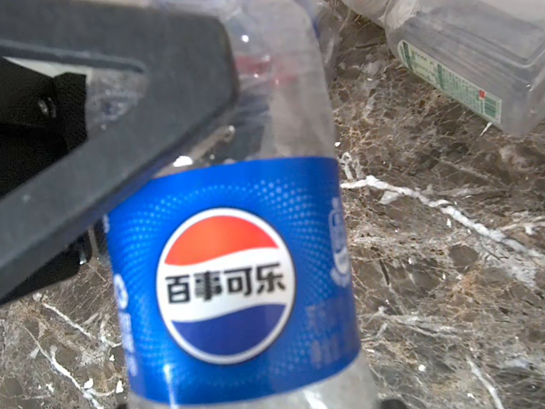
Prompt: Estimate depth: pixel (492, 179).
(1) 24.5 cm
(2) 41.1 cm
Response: 1

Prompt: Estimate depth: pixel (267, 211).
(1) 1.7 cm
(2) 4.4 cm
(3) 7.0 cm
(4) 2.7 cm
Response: 3

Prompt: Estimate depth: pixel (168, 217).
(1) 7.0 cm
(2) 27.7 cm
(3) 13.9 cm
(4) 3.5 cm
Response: 1

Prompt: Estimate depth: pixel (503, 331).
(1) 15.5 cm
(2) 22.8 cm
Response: 2

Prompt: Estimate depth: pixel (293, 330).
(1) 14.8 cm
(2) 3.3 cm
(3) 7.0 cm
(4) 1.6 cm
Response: 3

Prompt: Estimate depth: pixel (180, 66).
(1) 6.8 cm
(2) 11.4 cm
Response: 1

